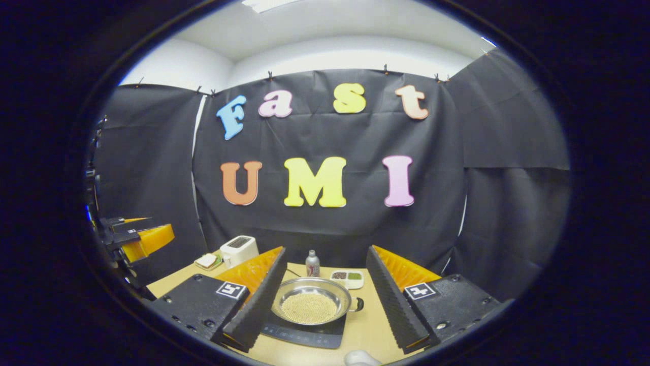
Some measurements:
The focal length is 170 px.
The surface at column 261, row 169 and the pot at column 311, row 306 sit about 34.8 inches from each other.
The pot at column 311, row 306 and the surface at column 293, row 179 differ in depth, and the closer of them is the pot at column 311, row 306.
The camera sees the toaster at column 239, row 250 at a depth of 26.6 inches.
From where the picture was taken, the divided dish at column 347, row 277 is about 27.1 inches away.
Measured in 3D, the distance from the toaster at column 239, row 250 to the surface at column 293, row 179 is 21.3 inches.
